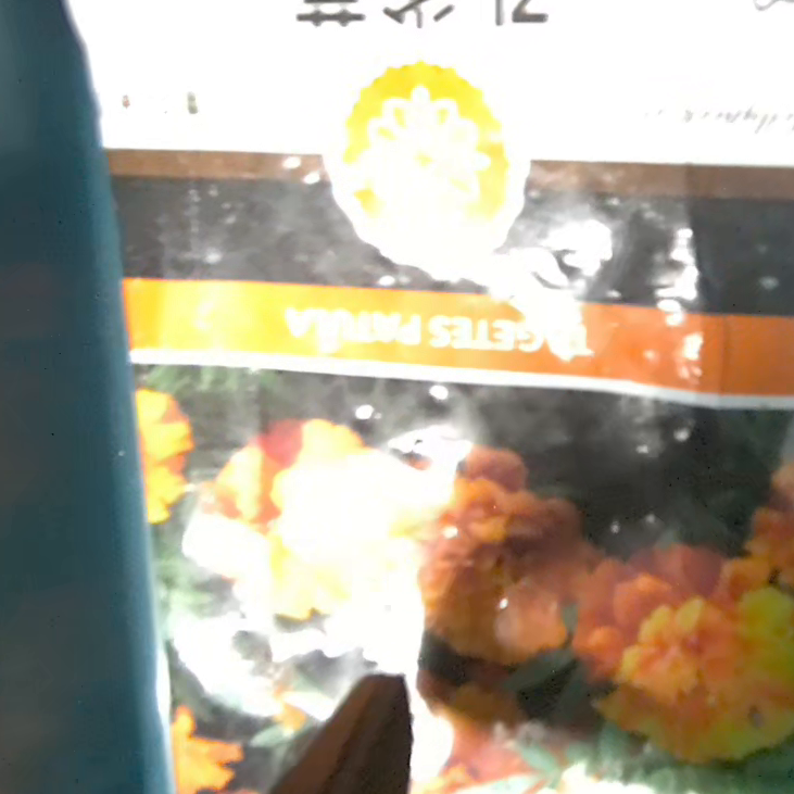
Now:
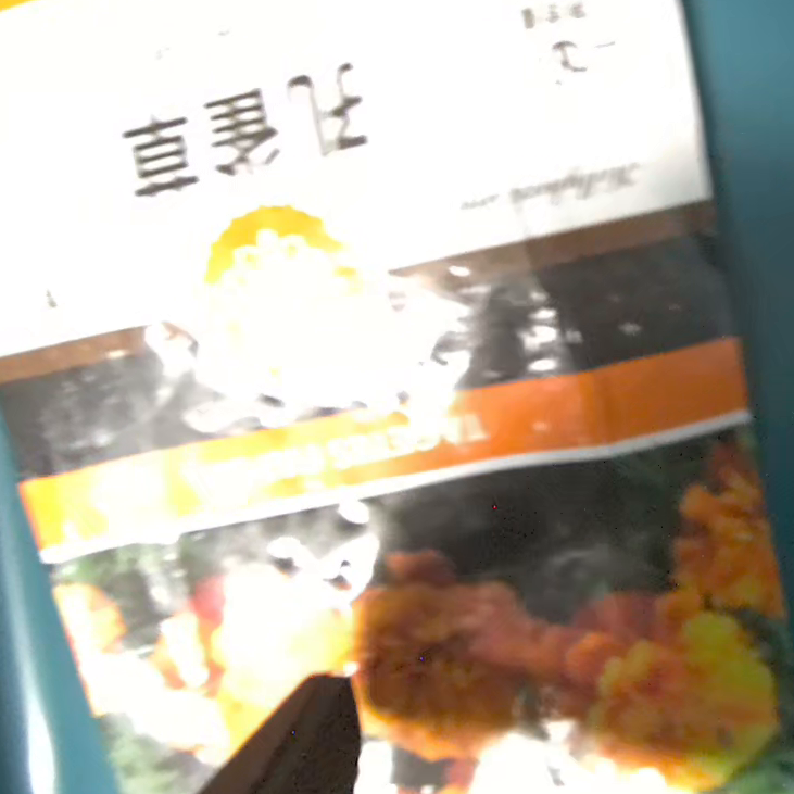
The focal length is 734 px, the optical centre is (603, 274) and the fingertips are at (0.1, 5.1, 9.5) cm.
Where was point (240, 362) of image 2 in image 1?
[364, 214]
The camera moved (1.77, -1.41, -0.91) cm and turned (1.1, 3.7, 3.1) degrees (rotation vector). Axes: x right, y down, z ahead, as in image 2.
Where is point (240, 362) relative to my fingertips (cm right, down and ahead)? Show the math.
Same point in image 1: (364, 214)
Lens distortion: small, but non-square pixels can throw off triangulation
Depth ≈ 9.6 cm
Right of the camera = (x − centre x) × depth / focal length = (240 − 603) × 9.6 / 734 = -4.7 cm
Down from the camera = (y − centre y) × depth / focal length = (362 − 274) × 9.6 / 734 = 1.2 cm
Offset = (right, down, depth) − fingertips = (-4.7, 1.2, 9.6) − (0.1, 5.1, 9.5) = (-4.8, -3.9, 0.1) cm
Between the fingers? no
